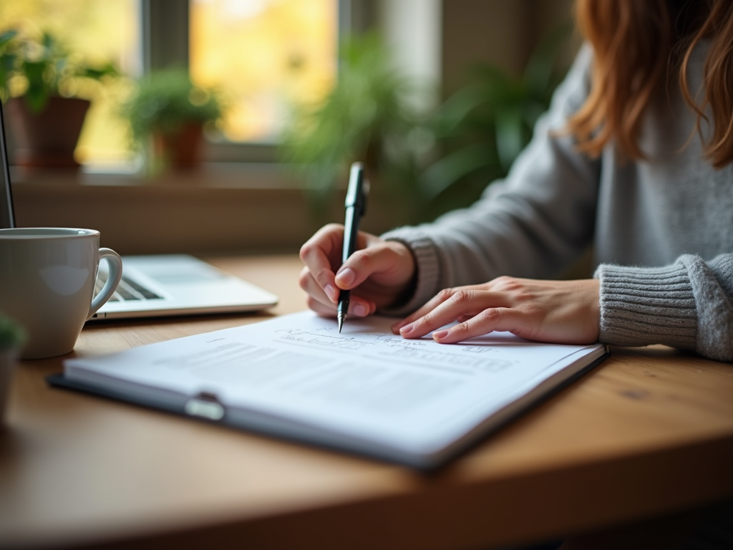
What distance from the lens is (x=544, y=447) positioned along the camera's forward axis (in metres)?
0.36

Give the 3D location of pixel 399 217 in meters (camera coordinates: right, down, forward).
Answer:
(0.09, -0.15, 1.62)

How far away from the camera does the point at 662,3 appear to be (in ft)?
2.74

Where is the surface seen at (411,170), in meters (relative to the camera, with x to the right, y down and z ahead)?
(0.11, -0.26, 1.57)

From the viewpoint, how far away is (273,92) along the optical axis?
1.69 metres

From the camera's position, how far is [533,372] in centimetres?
47

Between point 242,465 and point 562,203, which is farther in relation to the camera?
point 562,203

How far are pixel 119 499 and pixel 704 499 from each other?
0.33 metres

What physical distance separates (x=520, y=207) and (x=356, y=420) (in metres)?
0.69

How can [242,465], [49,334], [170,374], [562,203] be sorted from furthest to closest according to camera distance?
[562,203] → [49,334] → [170,374] → [242,465]

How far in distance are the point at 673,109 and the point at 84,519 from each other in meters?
0.87

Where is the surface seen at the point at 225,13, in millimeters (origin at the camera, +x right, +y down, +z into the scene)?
(-355, -658, 1585)

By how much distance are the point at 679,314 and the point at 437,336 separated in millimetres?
224

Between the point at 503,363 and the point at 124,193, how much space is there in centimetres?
102

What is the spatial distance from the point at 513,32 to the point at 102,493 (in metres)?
1.74

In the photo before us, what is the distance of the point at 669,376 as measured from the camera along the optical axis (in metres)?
0.52

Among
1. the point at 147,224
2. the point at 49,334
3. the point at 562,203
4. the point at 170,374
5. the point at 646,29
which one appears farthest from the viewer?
the point at 147,224

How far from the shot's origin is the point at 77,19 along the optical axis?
1.43 metres

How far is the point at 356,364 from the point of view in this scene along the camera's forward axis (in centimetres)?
47

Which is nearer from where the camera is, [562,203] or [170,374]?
[170,374]

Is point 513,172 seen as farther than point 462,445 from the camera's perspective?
Yes

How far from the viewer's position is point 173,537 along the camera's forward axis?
0.90 ft

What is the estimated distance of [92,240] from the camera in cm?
52
